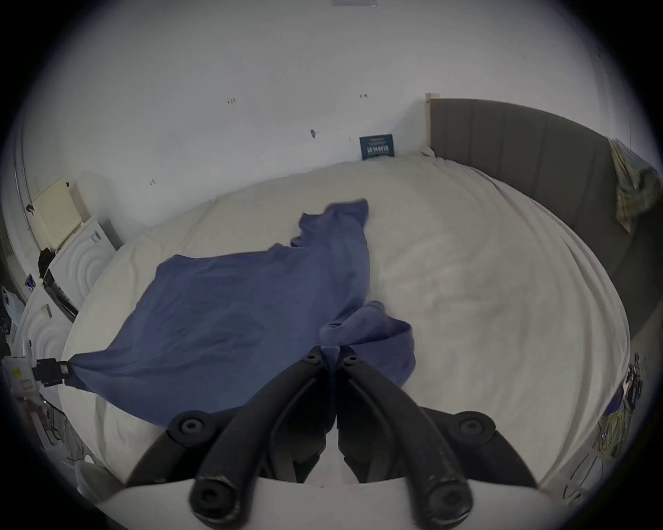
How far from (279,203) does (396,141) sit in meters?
0.730

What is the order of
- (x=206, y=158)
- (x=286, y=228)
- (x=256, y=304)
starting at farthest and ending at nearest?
(x=206, y=158) → (x=286, y=228) → (x=256, y=304)

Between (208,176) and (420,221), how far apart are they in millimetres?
1041

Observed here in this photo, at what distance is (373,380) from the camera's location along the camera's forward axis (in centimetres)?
7.3

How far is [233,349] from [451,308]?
0.315 meters

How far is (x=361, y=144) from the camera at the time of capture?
2.842 feet

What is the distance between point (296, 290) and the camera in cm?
29.5

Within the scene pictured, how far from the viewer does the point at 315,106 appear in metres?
0.718

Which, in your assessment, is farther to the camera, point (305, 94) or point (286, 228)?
point (305, 94)

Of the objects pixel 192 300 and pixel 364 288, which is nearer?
pixel 364 288

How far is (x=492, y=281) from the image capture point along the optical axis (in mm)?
244

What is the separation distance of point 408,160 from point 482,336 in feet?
2.606

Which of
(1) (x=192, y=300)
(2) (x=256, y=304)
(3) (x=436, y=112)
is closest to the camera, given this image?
(2) (x=256, y=304)

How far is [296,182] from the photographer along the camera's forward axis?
2.435 ft

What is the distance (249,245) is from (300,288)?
22.4 cm

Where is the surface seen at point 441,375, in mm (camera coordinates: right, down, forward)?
(127, 128, 180)

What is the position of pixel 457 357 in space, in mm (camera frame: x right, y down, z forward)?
(153, 111, 189)

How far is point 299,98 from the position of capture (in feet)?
2.243

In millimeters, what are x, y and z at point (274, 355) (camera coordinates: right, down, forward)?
(-74, 117, 231)

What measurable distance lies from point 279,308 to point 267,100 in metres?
0.939

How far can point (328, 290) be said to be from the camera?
0.922 feet

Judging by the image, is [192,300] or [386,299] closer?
[386,299]

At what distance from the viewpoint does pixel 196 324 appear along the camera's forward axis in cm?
27.8
